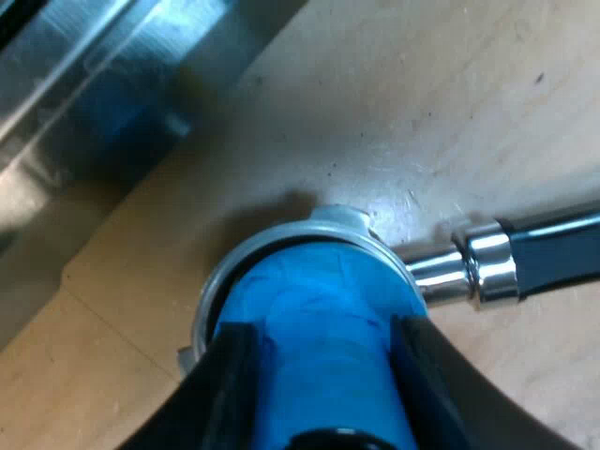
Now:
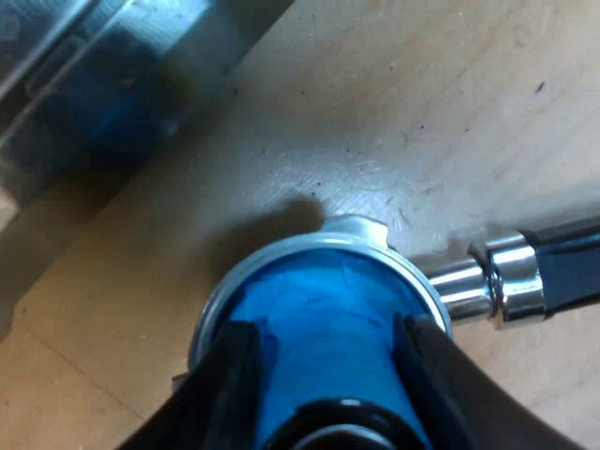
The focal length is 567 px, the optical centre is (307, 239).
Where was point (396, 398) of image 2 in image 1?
on the gripper
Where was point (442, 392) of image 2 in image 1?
on the gripper
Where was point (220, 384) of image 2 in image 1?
on the gripper
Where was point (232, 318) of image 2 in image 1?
moved
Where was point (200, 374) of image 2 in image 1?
on the gripper
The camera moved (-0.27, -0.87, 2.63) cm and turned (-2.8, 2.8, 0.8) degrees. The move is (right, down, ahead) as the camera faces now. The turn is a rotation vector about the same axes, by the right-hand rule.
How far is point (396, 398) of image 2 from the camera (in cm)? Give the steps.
Match in image 1: it moves with the camera, so can't triangulate
Estimated depth ≈ 8.7 cm
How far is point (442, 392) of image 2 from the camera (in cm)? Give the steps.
Match in image 1: it moves with the camera, so can't triangulate
Estimated depth ≈ 8.6 cm
